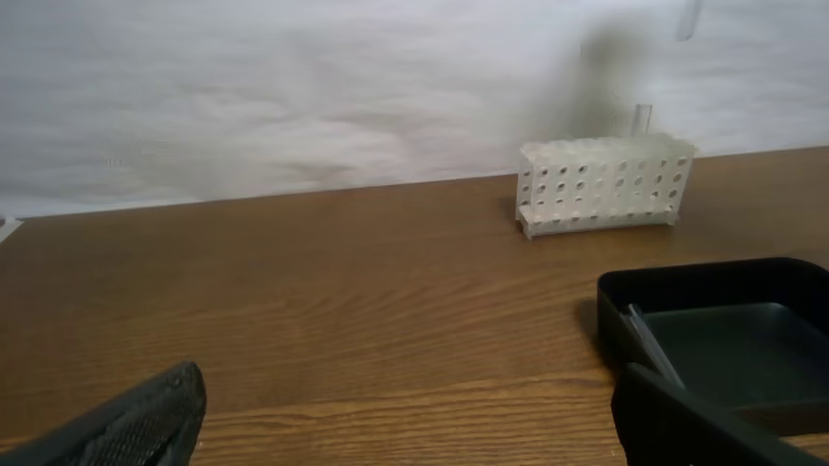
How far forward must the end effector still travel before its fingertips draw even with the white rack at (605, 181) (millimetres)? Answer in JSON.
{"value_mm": 378}
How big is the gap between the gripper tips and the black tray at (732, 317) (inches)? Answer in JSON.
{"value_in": 14.7}
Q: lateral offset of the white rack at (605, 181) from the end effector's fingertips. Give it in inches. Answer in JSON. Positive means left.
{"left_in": -7.7}
